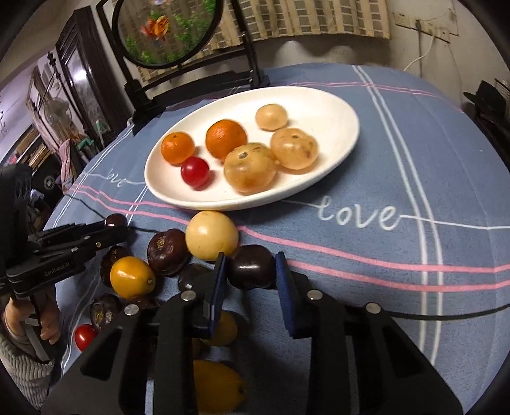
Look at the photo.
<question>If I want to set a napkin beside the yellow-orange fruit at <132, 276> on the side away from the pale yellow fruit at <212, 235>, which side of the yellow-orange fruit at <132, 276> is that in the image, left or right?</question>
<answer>left</answer>
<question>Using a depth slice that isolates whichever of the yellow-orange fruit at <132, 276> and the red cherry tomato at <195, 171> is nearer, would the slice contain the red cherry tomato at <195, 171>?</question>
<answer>no</answer>
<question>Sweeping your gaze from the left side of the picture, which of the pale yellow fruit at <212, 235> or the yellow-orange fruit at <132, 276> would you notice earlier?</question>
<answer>the yellow-orange fruit</answer>
